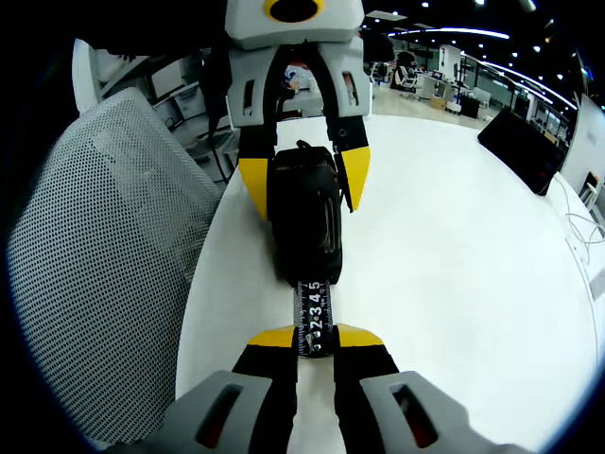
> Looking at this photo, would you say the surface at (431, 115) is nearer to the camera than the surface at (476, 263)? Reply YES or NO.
NO
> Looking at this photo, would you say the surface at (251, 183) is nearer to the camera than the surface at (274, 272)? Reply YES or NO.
YES
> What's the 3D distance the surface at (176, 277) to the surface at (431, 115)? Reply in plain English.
Straight-line distance, the surface at (176, 277) to the surface at (431, 115): 154.6 in.
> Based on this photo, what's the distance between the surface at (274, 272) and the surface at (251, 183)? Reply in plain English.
The 3D distance between the surface at (274, 272) and the surface at (251, 183) comes to 3.0 in.
